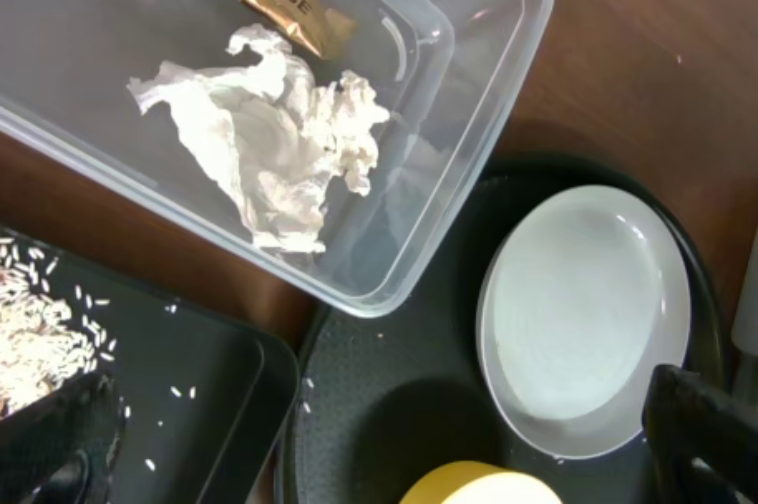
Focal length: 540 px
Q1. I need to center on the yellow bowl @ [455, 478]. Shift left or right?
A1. right

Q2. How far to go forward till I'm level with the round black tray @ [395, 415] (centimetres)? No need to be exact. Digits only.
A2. 17

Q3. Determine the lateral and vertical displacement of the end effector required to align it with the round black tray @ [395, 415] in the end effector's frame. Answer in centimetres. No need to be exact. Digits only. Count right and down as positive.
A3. [+1, +19]

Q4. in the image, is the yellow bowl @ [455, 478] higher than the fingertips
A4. No.

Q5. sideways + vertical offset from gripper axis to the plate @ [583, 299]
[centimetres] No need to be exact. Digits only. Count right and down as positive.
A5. [+14, +16]

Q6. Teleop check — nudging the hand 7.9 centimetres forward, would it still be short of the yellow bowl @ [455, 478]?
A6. Yes.

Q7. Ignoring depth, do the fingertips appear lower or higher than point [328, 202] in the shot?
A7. Lower.

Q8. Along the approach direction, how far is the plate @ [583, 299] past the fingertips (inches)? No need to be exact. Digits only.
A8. 10

